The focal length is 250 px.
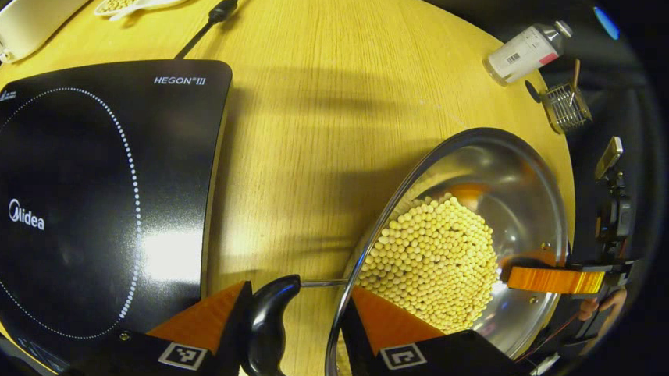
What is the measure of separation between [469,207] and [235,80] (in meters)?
0.242

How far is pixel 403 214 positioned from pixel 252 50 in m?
0.202

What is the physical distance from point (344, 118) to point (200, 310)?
0.582 ft

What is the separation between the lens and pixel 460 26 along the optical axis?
0.312 meters

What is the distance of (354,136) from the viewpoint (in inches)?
7.52

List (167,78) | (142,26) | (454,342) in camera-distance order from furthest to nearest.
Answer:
(142,26) > (167,78) > (454,342)

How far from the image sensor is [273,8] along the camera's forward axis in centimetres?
19.2

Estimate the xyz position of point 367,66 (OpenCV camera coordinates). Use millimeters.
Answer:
(35, -129, 209)

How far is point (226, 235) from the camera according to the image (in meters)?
0.150

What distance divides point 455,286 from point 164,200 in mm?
241

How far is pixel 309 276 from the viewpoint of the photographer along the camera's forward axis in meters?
0.163

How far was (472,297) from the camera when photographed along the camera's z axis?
19.7 centimetres

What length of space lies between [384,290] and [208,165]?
16.1 cm

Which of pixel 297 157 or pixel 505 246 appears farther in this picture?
pixel 505 246

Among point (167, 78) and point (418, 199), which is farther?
point (418, 199)

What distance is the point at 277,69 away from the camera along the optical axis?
179 millimetres

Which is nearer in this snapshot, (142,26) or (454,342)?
(454,342)

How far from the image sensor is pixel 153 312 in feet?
0.324

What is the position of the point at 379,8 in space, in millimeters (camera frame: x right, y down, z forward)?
(73, -270, 247)

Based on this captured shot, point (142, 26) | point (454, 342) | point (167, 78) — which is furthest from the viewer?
point (142, 26)

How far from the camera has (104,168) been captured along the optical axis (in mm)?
99

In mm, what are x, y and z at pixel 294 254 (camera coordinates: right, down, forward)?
(-26, 52, 162)

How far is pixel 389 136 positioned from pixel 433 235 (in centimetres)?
10.1
